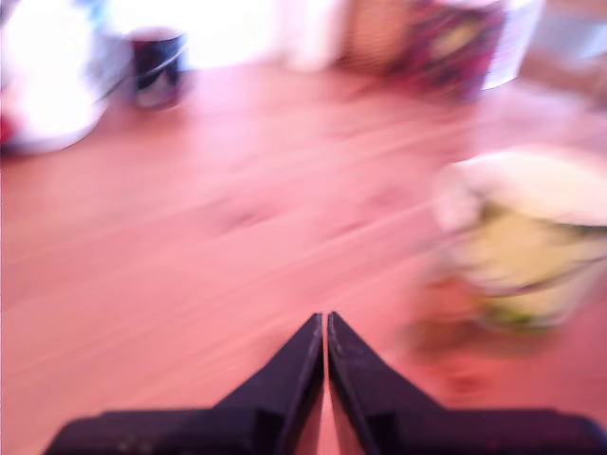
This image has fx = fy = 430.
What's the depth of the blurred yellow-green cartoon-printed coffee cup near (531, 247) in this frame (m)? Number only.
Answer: 0.213
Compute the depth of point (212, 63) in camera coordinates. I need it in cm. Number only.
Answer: 67.8
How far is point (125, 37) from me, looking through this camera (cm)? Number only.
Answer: 44.5
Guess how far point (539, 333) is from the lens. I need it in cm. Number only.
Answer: 24.7
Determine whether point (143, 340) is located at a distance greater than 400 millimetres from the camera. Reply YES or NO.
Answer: NO
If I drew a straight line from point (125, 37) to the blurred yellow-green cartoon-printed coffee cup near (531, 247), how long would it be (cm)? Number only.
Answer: 43.2
